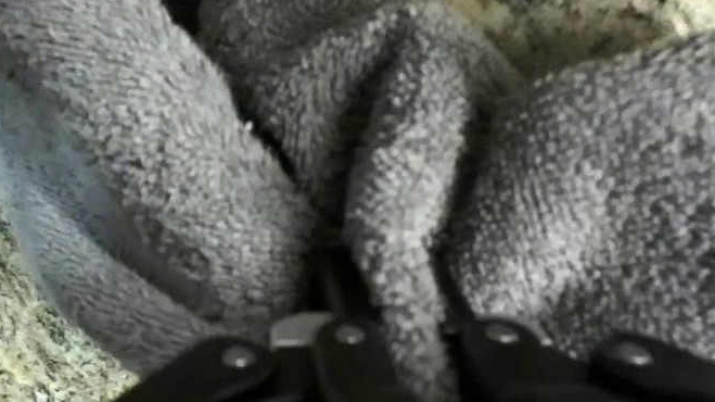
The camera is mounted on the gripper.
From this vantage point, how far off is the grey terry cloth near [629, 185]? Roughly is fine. About 17 cm
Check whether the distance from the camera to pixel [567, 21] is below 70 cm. Yep
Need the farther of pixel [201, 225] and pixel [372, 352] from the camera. Pixel [201, 225]
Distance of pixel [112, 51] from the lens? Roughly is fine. About 16 cm
